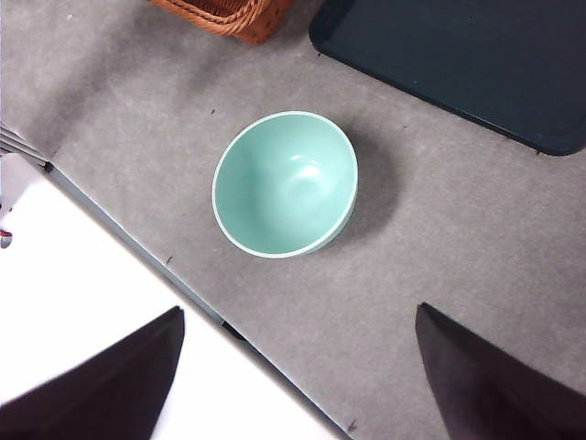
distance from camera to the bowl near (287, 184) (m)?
Approximately 0.370 metres.
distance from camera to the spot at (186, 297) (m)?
Approximately 0.385 metres.
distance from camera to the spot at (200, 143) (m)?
Approximately 0.426 metres.
